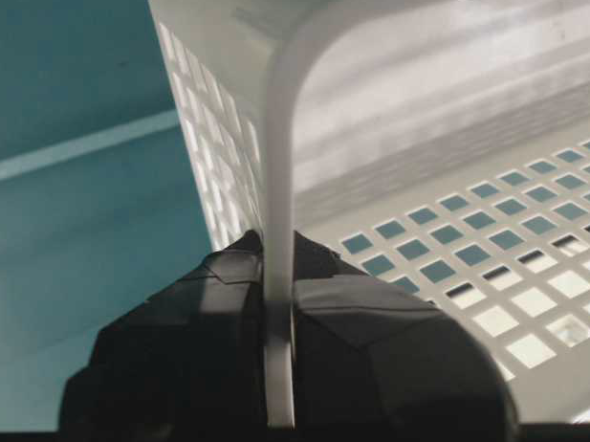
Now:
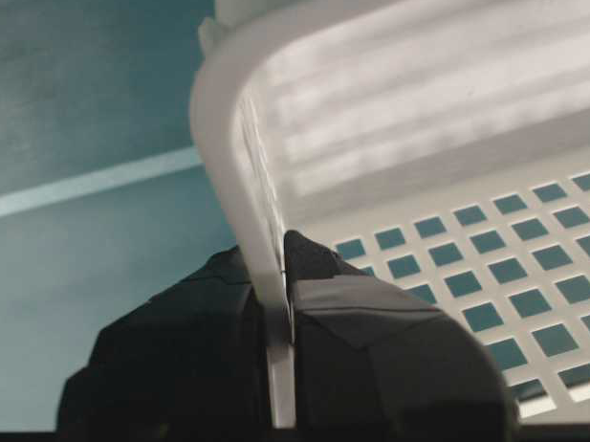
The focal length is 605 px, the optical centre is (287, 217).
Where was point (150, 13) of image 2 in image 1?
[29, 21]
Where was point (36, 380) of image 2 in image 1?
out of view
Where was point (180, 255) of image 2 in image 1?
[62, 230]
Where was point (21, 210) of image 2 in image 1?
out of view
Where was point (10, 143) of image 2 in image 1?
out of view
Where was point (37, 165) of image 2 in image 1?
out of view
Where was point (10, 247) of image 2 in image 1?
out of view
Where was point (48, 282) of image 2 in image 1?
out of view
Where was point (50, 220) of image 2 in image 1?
out of view
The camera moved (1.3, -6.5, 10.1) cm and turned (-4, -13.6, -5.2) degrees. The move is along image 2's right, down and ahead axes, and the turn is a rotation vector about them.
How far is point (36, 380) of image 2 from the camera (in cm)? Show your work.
Same point in image 1: out of view, so can't triangulate
Depth by eye ≈ 47.5 cm
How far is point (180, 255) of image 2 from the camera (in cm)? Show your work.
Same point in image 1: (62, 230)
Lens distortion: small
Without the rotation = (62, 230) rotated by (4, 13.6, 5.2) degrees = (216, 175)
Shift in y = 175 - 255 = -80 px
Pixels from centre = 175 - 217 = -42 px
Depth = (focal length * move down - pixels from centre * move ahead) / shift = (605 * (-6.5) - (-42) * 10.1) / (-80) = (-3932.5 - (-424.2)) / (-80) = -3508.3 / (-80) = 43.9 cm
